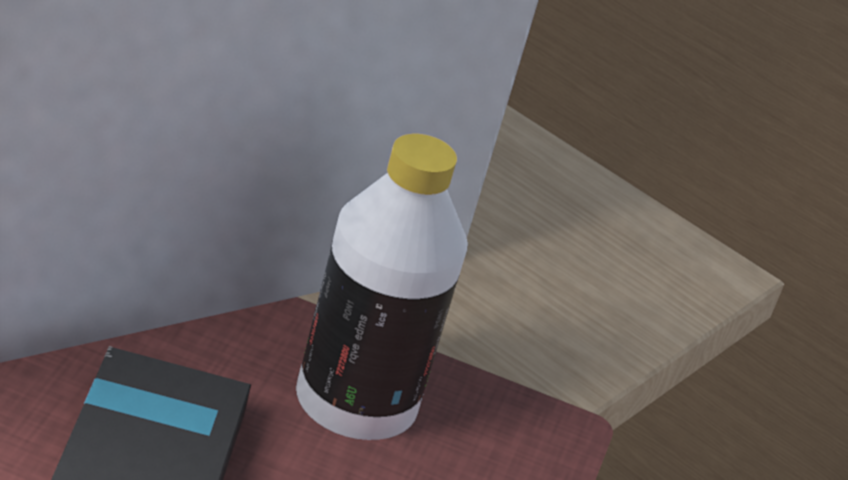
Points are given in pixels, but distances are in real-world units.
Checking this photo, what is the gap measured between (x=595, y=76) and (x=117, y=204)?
1.892 meters

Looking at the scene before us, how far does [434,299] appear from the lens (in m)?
0.927

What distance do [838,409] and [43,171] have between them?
1552 mm

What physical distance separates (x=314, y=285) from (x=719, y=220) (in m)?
1.563

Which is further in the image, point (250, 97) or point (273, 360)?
point (273, 360)

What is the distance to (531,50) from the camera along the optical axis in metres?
2.791

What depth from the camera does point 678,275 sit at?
1145mm

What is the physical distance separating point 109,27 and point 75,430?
183mm

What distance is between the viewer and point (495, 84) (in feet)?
3.384

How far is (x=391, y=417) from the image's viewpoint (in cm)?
96.6

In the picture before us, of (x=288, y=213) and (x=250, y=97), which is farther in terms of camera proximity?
(x=288, y=213)

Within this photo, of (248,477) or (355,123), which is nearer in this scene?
(248,477)

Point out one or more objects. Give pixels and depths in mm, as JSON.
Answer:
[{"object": "bottle", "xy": [385, 296], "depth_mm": 918}]

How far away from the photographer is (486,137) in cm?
105.4

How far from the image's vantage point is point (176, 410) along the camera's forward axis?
0.925m

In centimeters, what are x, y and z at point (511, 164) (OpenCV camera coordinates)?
(5.3, -4.6, 119.8)

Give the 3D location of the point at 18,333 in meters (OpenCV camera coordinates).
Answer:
(-0.194, 0.045, 0.949)

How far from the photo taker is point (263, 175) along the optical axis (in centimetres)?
97.6
